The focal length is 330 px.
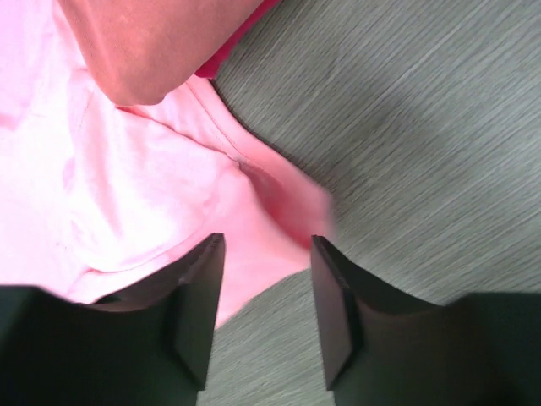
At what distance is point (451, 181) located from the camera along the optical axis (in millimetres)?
180

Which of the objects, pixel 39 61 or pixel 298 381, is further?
pixel 39 61

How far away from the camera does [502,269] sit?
182mm

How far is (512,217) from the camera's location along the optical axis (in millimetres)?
174

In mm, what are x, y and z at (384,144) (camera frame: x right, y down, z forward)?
(65, -33, 190)

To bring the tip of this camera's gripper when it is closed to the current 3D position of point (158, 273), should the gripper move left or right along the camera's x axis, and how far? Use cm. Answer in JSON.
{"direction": "left", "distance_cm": 3.0}

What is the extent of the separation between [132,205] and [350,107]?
0.199m

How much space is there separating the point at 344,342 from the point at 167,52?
128 mm

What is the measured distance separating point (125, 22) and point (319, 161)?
0.126 metres

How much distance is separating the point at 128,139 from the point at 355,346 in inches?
9.86

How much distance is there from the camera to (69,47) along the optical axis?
0.873 ft

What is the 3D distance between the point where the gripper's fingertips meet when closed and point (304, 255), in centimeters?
7.8

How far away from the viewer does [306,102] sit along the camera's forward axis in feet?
0.660

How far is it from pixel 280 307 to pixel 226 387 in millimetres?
112

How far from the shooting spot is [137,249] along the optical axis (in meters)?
0.296

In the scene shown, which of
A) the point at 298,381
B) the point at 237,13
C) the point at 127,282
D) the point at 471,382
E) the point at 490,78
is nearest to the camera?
the point at 471,382

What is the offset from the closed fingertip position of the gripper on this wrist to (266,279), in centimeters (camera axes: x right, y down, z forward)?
(-0.1, 3.9, 9.5)

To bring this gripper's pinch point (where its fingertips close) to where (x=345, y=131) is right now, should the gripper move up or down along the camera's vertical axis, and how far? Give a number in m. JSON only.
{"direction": "up", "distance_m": 0.060}

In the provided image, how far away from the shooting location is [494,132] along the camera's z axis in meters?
0.167

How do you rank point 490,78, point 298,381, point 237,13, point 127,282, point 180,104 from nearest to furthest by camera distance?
1. point 237,13
2. point 490,78
3. point 180,104
4. point 298,381
5. point 127,282

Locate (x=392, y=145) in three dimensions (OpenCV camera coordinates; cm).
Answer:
(6.9, -3.3, 18.8)

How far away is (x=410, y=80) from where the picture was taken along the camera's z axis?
175mm

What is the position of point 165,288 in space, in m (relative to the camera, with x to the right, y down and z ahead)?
(-0.027, 0.021, 0.083)

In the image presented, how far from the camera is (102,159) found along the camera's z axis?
0.284 m

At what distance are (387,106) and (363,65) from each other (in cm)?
2.6

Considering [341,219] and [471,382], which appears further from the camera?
[341,219]
